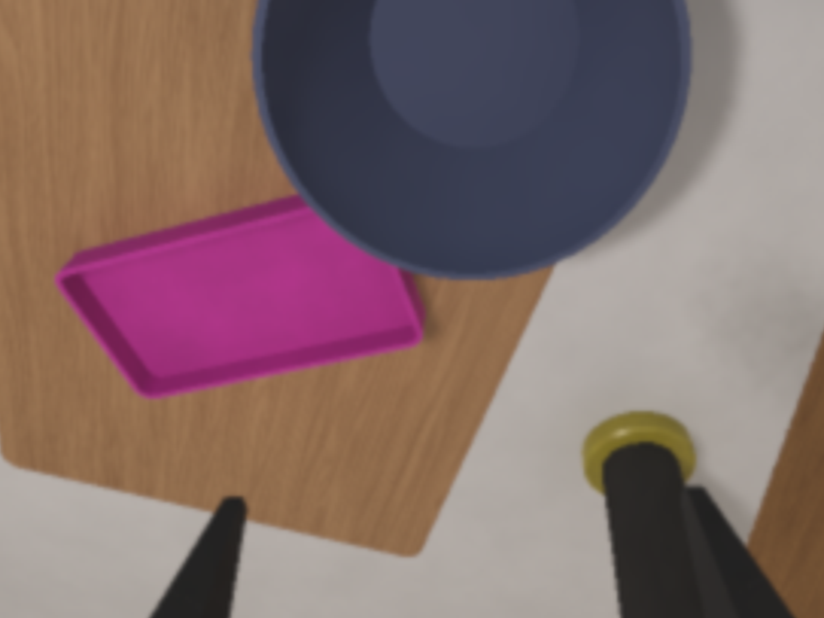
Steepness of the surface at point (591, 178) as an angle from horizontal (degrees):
64
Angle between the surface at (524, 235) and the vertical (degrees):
22
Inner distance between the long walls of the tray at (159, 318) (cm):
11
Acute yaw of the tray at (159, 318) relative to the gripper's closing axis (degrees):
15
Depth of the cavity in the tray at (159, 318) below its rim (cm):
2
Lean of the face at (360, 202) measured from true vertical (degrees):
22
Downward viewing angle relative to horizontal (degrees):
55
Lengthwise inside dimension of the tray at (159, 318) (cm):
22
